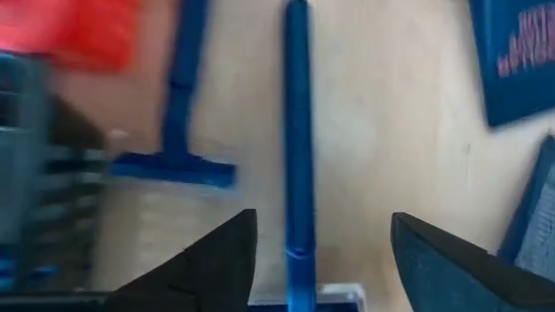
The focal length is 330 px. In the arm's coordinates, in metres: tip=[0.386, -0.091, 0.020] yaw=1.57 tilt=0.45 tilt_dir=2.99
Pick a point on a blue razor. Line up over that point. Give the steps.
Blue razor: pixel (296, 174)
Spot straight below the gripper: (323, 223)
Offset right in the image ≈ -0.009 m
Offset up in the image ≈ 0.016 m
Image right, in the arm's axes = (cos(yaw), sin(yaw)) = (cos(1.57), sin(1.57)) = (0.001, 1.000)
Image up, in the arm's axes = (-sin(yaw), cos(yaw)) = (-1.000, 0.001)
Move = offset right · image right + offset up · image up = -0.009 · (0.001, 1.000) + 0.016 · (-1.000, 0.001) = (-0.016, -0.009) m
New position = tip + move = (0.386, -0.091) + (-0.016, -0.009) = (0.370, -0.100) m
Distance to move = √((-0.016)² + (-0.009)²) = 0.018 m
Lined up already (within 0.02 m)? 0.018 < 0.02, so yes
